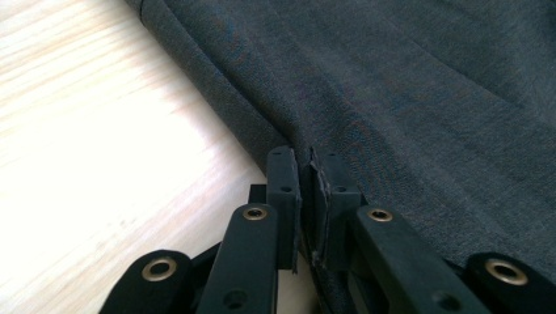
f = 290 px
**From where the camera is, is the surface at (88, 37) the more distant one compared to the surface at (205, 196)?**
yep

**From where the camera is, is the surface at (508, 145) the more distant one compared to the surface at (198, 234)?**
yep

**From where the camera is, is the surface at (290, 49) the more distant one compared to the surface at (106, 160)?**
yep

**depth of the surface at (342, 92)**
roughly 14.4 cm

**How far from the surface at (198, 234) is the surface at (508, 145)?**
roughly 15.7 cm

